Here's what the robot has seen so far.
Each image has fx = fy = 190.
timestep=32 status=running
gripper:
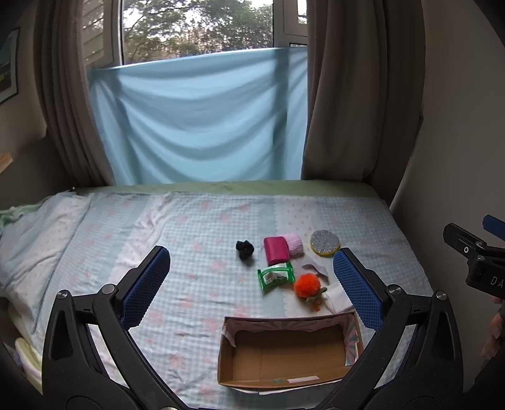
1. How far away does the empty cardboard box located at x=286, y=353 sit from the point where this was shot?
Approximately 36.6cm
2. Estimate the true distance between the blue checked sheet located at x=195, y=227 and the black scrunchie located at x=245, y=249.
Approximately 23.2cm
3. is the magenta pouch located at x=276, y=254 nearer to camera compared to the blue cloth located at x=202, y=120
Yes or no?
Yes
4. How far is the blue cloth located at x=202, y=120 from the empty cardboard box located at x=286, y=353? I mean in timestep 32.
Approximately 106.0cm
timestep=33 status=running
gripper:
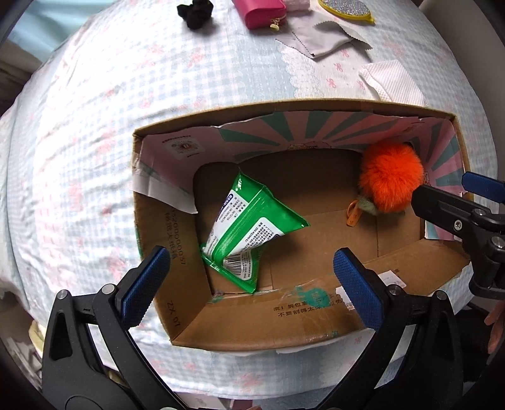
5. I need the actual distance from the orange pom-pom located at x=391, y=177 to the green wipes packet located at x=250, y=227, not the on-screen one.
Approximately 13.9cm
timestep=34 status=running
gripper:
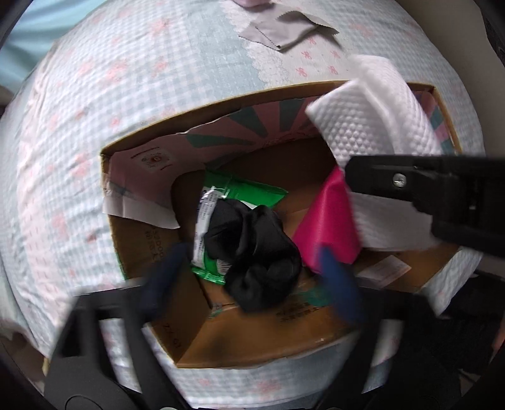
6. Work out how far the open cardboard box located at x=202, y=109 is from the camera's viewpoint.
Approximately 10.8cm
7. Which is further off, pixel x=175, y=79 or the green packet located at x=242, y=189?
Pixel x=175, y=79
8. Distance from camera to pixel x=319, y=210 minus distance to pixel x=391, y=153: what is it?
Approximately 7.0cm
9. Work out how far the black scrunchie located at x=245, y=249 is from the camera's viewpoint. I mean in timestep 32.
Approximately 59.5cm
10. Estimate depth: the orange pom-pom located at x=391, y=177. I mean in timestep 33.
Approximately 14.7cm
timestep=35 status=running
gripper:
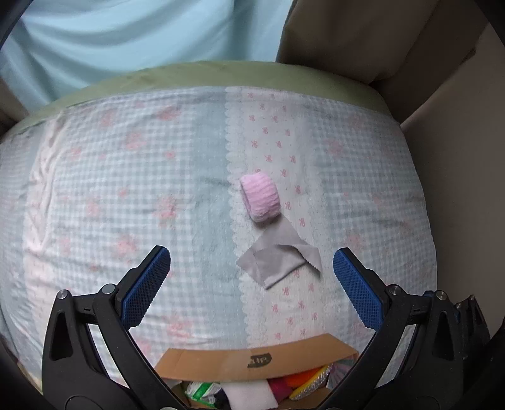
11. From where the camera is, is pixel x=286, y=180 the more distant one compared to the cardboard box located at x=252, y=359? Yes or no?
Yes
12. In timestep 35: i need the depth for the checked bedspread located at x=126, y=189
Approximately 31.0cm
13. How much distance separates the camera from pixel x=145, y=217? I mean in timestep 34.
Approximately 13.6cm
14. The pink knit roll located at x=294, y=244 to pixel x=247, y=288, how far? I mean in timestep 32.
Approximately 20.6cm
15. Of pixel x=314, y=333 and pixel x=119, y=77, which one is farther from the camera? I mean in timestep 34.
Pixel x=119, y=77
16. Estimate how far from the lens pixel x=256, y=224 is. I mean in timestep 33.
Approximately 15.9cm
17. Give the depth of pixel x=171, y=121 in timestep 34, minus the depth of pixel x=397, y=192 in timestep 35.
-28.5cm
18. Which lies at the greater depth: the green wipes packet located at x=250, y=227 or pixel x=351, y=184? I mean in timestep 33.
Pixel x=351, y=184
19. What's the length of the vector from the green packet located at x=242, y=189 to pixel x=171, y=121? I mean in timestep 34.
Approximately 8.2cm
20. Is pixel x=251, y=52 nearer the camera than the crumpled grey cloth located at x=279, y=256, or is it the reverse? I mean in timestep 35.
The crumpled grey cloth located at x=279, y=256
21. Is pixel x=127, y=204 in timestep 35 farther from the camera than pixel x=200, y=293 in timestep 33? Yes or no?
Yes
